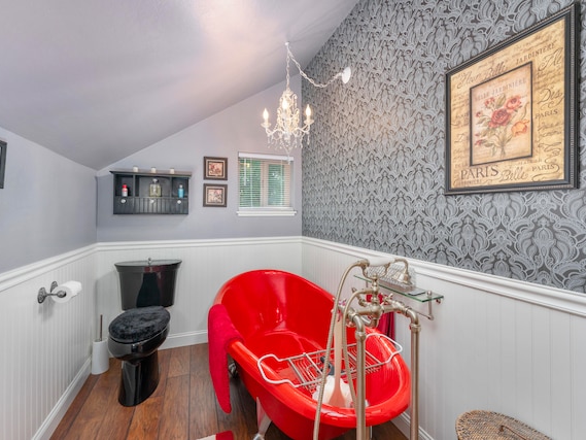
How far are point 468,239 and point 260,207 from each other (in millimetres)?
2315

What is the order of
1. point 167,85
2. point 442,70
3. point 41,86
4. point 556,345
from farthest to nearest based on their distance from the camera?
point 167,85 → point 442,70 → point 41,86 → point 556,345

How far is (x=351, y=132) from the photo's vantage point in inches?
91.4

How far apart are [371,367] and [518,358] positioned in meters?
0.63

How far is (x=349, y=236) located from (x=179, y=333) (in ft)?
6.60

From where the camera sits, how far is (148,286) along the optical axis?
2526mm

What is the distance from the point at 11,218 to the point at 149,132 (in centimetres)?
127

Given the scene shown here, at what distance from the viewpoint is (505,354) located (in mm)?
1159

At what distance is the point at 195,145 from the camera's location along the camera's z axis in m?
2.96

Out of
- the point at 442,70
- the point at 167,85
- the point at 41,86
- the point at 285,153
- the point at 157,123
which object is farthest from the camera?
the point at 285,153

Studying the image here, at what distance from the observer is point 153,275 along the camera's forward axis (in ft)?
8.31

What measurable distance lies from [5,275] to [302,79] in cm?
311

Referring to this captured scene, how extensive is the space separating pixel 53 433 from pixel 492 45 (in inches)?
124

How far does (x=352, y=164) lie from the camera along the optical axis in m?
2.32

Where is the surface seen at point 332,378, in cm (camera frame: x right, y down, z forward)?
(19, 76, 131)

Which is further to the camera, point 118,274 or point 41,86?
point 118,274

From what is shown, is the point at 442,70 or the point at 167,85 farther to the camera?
the point at 167,85

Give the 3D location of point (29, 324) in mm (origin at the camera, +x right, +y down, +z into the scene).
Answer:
(-1375, 545, 1519)

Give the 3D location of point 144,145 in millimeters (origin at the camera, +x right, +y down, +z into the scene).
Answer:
(-1410, -708, 2720)

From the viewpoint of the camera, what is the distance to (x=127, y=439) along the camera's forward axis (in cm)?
169

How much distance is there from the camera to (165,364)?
256 cm

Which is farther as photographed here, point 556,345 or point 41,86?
point 41,86

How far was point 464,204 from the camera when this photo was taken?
1329 mm
